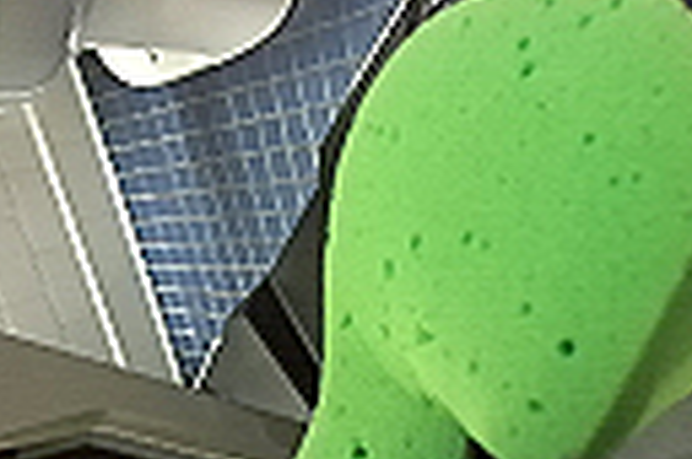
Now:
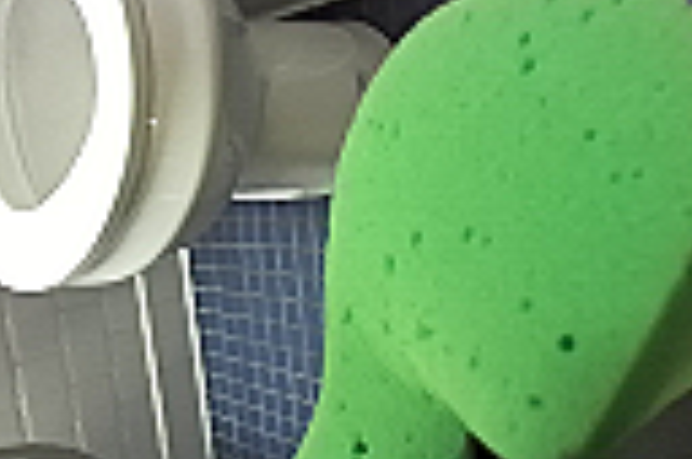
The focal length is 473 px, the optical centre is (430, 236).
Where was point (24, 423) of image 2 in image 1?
out of view
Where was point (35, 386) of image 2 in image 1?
out of view
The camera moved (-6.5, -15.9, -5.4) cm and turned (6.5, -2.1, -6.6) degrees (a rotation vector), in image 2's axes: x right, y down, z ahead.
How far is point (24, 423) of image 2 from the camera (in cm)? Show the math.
Match in image 1: out of view, so can't triangulate
Depth ≈ 87.6 cm
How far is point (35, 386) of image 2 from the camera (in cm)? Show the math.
Match in image 1: out of view, so can't triangulate
Depth ≈ 88.9 cm
